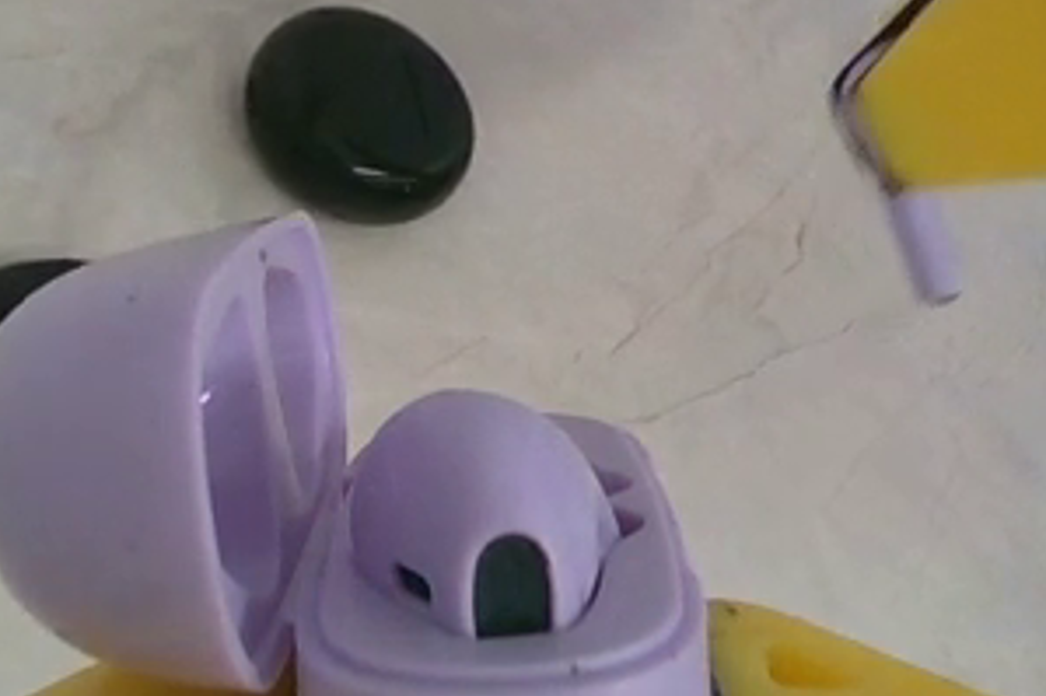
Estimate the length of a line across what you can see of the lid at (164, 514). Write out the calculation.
Real size ≈ 2.1 cm
Endpoints: (136, 253), (183, 681)
Size in pixels = sqrt((183 - 136)^2 + (681 - 253)^2) = 431 px
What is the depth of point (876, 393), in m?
0.34
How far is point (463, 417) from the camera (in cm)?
6.7
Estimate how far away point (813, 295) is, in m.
0.35
